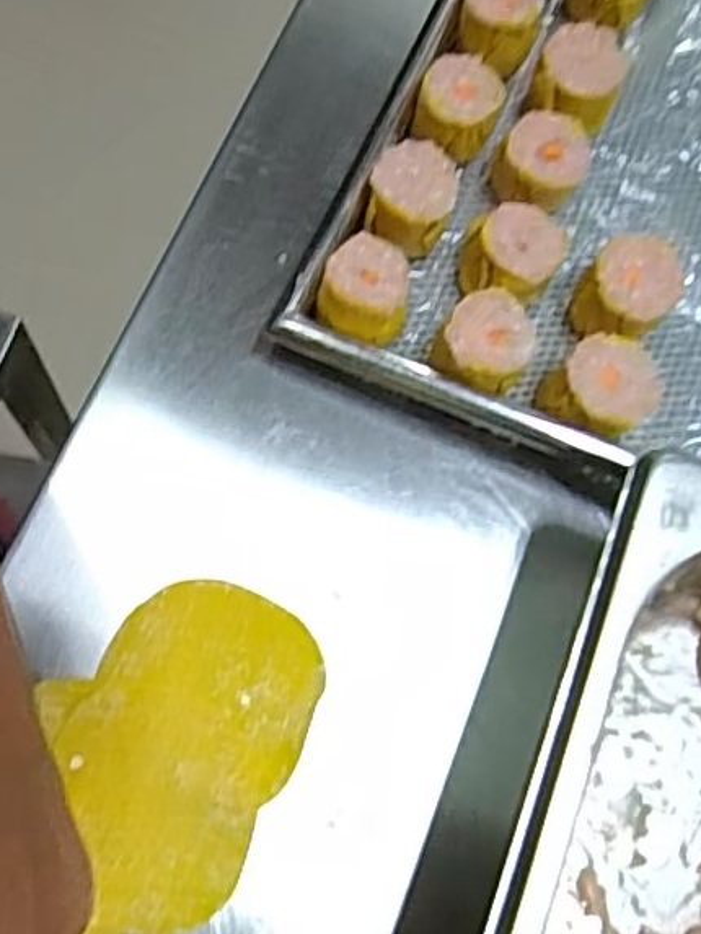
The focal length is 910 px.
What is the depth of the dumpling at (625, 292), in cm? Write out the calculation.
Edges: (574, 287), (684, 287)
Real size ≈ 4.4 cm
Size in the image = 684 - 574 = 110 px
Depth = focal length × real size / size in the image = 910 × 4.4 / 110 = 36.4 cm
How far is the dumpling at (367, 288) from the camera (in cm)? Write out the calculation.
Edges: (363, 229), (362, 344)
Real size ≈ 4.6 cm
Size in the image = √((363 - 362)² + (344 - 229)²) = 115 px
Depth = focal length × real size / size in the image = 910 × 4.6 / 115 = 36.4 cm
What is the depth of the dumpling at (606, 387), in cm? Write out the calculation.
Edges: (549, 372), (654, 413)
Real size ≈ 4.3 cm
Size in the image = √((654 - 549)² + (413 - 372)²) = 113 px
Depth = focal length × real size / size in the image = 910 × 4.3 / 113 = 34.6 cm
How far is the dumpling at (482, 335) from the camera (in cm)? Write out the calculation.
Edges: (510, 294), (464, 385)
Real size ≈ 4.0 cm
Size in the image = √((510 - 464)² + (385 - 294)²) = 102 px
Depth = focal length × real size / size in the image = 910 × 4.0 / 102 = 35.7 cm
